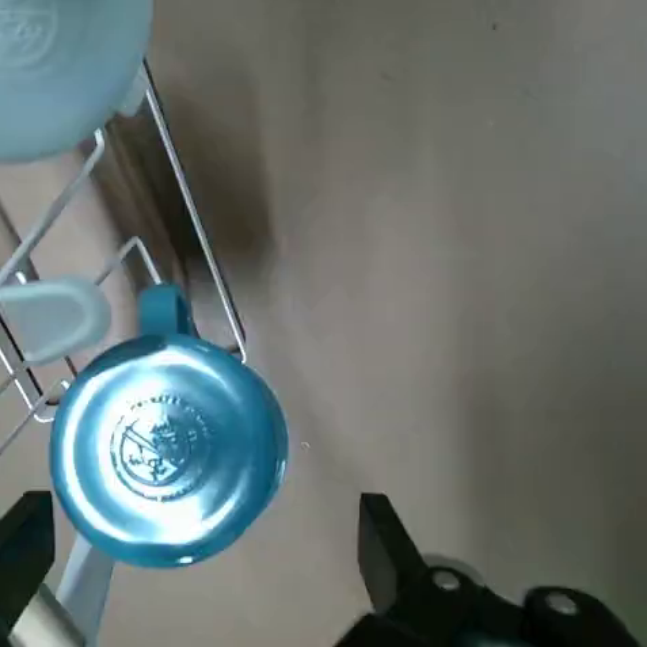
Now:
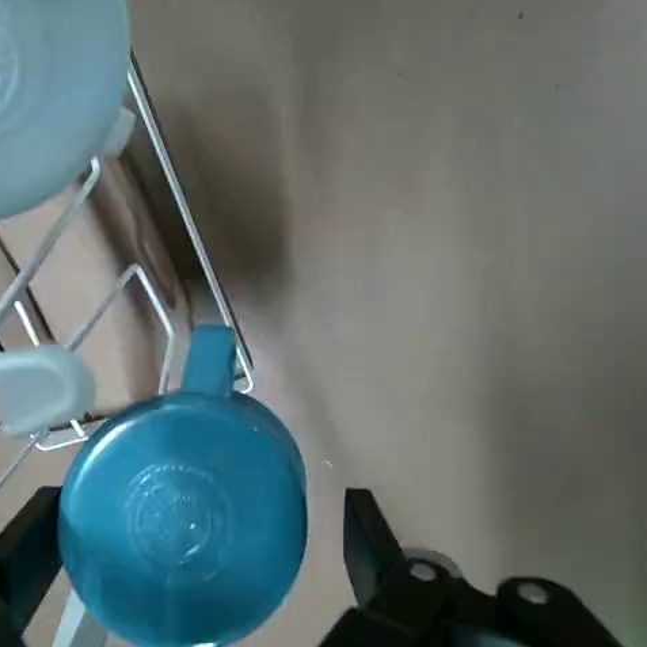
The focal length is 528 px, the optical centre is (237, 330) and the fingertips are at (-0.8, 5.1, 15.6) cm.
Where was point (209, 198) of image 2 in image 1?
[203, 178]
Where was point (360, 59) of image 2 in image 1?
[345, 55]
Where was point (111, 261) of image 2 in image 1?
[112, 235]
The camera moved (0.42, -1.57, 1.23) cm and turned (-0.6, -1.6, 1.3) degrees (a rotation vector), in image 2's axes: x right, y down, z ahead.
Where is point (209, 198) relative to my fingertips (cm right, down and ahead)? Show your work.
In image 1: (203, 178)
Lens distortion: small
Without the rotation = (203, 178) rotated by (0.6, 1.6, -1.3) degrees = (214, 173)
Shift in y = 173 - 198 = -25 px
Pixels from centre = 173 - 330 = -157 px
Depth = (focal length * move down - pixels from centre * move ahead) / shift = (528 * (-1.57) - (-157) * 1.23) / (-25) = (-828.96 - (-193.11)) / (-25) = -635.85 / (-25) = 25.4 cm
Right of the camera = (x - centre x) * depth / focal length = (209 - 237) * 25.4 / 528 = -1.3 cm
Down from the camera = (y - centre y) * depth / focal length = (198 - 330) * 25.4 / 528 = -6.3 cm
From the fingertips = (right, down, depth) - fingertips = (-1.3, -6.3, 25.4) - (-0.8, 5.1, 15.6) = (-0.5, -11.4, 9.8) cm
Is that point where the fingertips would close? no
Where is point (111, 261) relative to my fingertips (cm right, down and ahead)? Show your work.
In image 1: (112, 235)
Lens distortion: small
Without the rotation = (112, 235) rotated by (0.6, 1.6, -1.3) degrees = (125, 233)
Shift in y = 233 - 261 = -28 px
Pixels from centre = 233 - 330 = -97 px
Depth = (focal length * move down - pixels from centre * move ahead) / shift = (528 * (-1.57) - (-97) * 1.23) / (-28) = (-828.96 - (-119.31)) / (-28) = -709.65 / (-28) = 25.3 cm
Right of the camera = (x - centre x) * depth / focal length = (111 - 237) * 25.3 / 528 = -6.0 cm
Down from the camera = (y - centre y) * depth / focal length = (261 - 330) * 25.3 / 528 = -3.3 cm
From the fingertips = (right, down, depth) - fingertips = (-6.0, -3.3, 25.3) - (-0.8, 5.1, 15.6) = (-5.2, -8.4, 9.7) cm
Is that point where the fingertips would close? no
